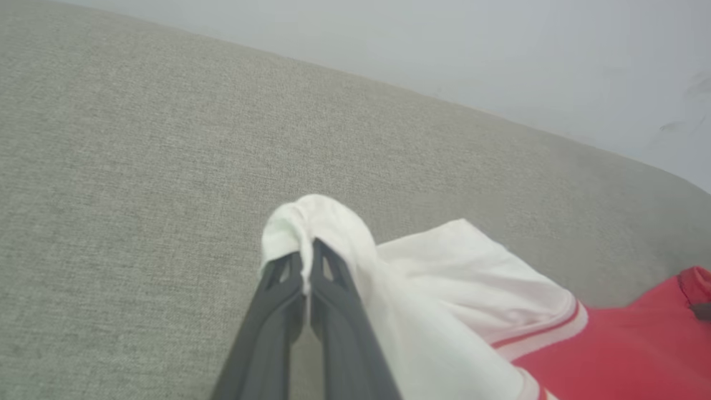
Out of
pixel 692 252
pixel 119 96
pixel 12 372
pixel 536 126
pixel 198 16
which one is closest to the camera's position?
pixel 12 372

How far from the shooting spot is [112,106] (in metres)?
0.215

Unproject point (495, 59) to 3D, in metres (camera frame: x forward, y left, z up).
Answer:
(0.582, -0.219, 0.223)

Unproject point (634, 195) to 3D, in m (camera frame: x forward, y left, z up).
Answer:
(0.410, -0.307, 0.005)

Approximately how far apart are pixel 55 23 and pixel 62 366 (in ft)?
0.997

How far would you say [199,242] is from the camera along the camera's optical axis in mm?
169

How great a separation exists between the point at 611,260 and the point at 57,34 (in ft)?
1.585

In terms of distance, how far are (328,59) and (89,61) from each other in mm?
360

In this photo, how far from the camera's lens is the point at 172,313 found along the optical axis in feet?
0.468

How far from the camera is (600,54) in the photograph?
59.4cm

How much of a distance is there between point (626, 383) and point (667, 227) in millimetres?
253

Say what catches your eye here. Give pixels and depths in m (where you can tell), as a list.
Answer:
- pale wall (506,44): 0.565 m
- white sleeve (321,226)

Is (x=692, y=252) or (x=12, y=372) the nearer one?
(x=12, y=372)

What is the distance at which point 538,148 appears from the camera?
1.330 ft

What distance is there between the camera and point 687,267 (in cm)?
33.4

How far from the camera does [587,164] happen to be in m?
0.424

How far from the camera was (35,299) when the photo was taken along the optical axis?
12.5cm

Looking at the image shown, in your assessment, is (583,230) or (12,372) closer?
(12,372)
